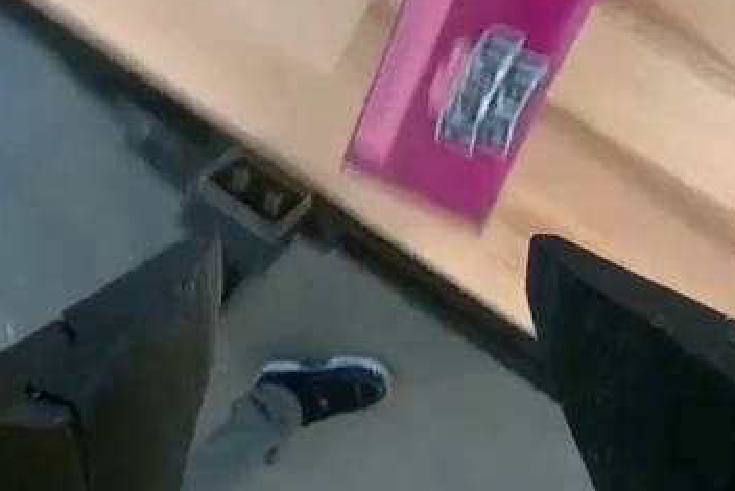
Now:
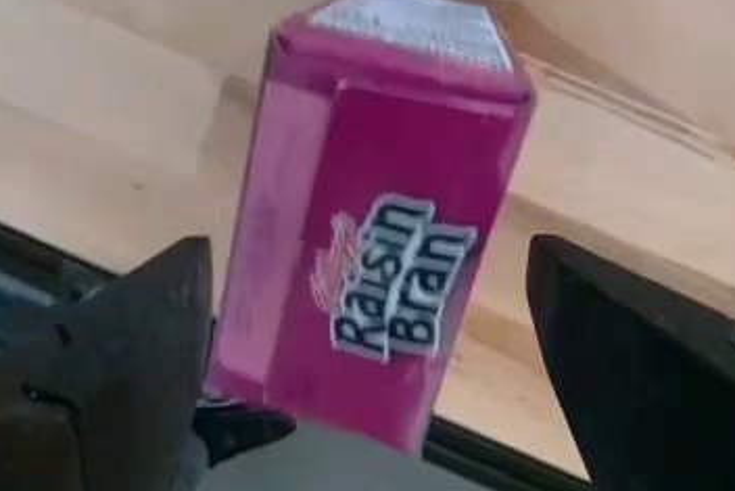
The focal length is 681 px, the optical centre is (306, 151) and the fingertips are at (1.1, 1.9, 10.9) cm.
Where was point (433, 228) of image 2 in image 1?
[521, 53]
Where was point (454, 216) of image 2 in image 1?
[536, 46]
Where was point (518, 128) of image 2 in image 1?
[585, 3]
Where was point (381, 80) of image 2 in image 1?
out of view
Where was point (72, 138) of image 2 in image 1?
[244, 29]
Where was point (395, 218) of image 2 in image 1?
[498, 42]
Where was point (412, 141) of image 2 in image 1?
out of view
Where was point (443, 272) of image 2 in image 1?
[521, 92]
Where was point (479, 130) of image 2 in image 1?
out of view
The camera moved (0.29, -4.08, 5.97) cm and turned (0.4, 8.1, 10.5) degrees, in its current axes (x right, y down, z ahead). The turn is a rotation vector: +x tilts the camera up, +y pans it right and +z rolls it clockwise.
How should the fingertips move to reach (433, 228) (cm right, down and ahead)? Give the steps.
Match in image 1: (521, 53)
Lens distortion: small
With the camera's turn undone = (521, 53) rotated by (-0.4, -8.1, -10.5) degrees = (399, 33)
Parallax in y = 33 - 228 = -195 px
Pixels from centre = 33 - 151 = -118 px
Depth = (focal length · move down - pixels from centre · move ahead) / parallax = (681 · (-4.08) - (-118) · 5.97) / (-195) = (-2778.48 - (-704.46)) / (-195) = -2074.02 / (-195) = 10.6 cm
Right of the camera = (x - centre x) · depth / focal length = (433 - 306) · 10.6 / 681 = 2.0 cm
Down from the camera = (y - centre y) · depth / focal length = (228 - 151) · 10.6 / 681 = 1.2 cm
Offset = (right, down, depth) - fingertips = (2.0, 1.2, 10.6) - (1.1, 1.9, 10.9) = (0.9, -0.7, -0.3) cm
Between the fingers? yes
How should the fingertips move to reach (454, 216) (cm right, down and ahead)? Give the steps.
Match in image 1: (536, 46)
Lens distortion: small
With the camera's turn undone = (536, 46) rotated by (-0.4, -8.1, -10.5) degrees = (412, 24)
Parallax in y = 24 - 216 = -192 px
Pixels from centre = 24 - 151 = -127 px
Depth = (focal length · move down - pixels from centre · move ahead) / parallax = (681 · (-4.08) - (-127) · 5.97) / (-192) = (-2778.48 - (-758.19)) / (-192) = -2020.29 / (-192) = 10.5 cm
Right of the camera = (x - centre x) · depth / focal length = (454 - 306) · 10.5 / 681 = 2.3 cm
Down from the camera = (y - centre y) · depth / focal length = (216 - 151) · 10.5 / 681 = 1.0 cm
Offset = (right, down, depth) - fingertips = (2.3, 1.0, 10.5) - (1.1, 1.9, 10.9) = (1.2, -0.9, -0.4) cm
Between the fingers? yes
